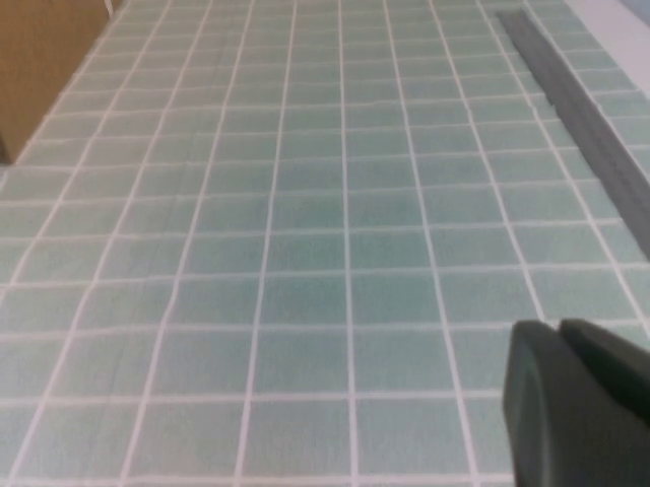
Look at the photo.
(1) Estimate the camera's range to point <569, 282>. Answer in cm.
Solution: 32.9
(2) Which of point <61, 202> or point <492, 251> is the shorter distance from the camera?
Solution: point <492, 251>
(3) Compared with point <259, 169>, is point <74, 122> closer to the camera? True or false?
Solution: false
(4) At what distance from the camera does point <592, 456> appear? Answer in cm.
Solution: 6.1
